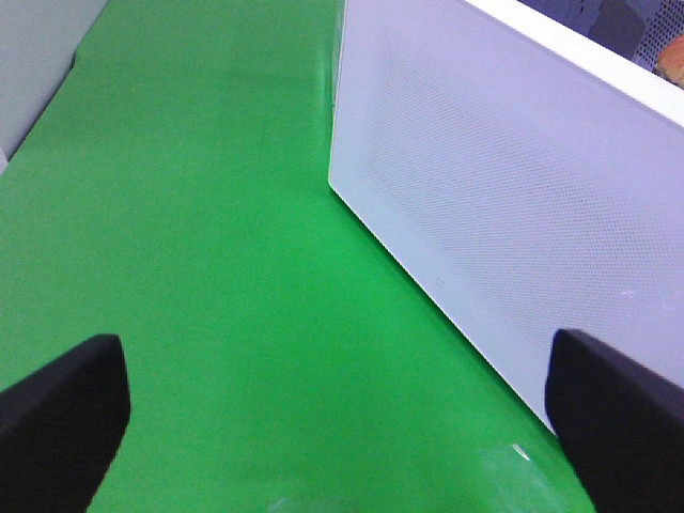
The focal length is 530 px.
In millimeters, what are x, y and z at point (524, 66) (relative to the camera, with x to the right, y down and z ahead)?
(101, -91, 292)

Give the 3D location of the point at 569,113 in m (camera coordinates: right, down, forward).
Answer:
(0.120, -0.063, 0.279)

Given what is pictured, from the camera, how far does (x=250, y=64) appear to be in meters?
0.72

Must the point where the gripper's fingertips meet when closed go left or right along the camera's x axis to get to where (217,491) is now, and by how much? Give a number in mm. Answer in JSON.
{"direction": "left", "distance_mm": 81}

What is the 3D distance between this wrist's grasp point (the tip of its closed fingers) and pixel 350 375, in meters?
0.30

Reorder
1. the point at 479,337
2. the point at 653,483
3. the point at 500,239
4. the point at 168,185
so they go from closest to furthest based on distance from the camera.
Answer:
1. the point at 653,483
2. the point at 500,239
3. the point at 479,337
4. the point at 168,185

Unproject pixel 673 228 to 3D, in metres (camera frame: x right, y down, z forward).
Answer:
(0.159, -0.002, 0.253)

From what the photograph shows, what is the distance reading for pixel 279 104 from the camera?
0.66 metres

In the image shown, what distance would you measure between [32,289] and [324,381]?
25.9 cm

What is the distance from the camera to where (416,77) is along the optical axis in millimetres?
369

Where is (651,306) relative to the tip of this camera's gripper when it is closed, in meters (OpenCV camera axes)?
(0.163, 0.007, 0.159)

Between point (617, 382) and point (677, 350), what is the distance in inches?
8.76

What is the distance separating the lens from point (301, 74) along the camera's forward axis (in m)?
0.71

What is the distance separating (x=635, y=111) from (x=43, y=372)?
25.8 cm

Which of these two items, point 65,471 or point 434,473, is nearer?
point 65,471

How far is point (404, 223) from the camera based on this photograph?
450 mm

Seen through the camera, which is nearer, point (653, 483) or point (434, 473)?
point (653, 483)

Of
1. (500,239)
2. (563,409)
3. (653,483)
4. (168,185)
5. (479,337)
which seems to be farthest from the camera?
(168,185)

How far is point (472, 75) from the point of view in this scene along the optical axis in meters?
0.33

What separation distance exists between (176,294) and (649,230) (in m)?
0.35

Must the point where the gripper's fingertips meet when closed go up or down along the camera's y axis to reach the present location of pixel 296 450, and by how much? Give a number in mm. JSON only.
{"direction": "down", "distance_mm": 121}

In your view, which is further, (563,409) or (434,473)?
(434,473)

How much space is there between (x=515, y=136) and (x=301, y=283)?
0.770 feet

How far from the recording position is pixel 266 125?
0.63 meters

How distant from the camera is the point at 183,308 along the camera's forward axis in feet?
1.47

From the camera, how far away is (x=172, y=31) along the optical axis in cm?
76.8

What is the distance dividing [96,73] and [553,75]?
23.43 inches
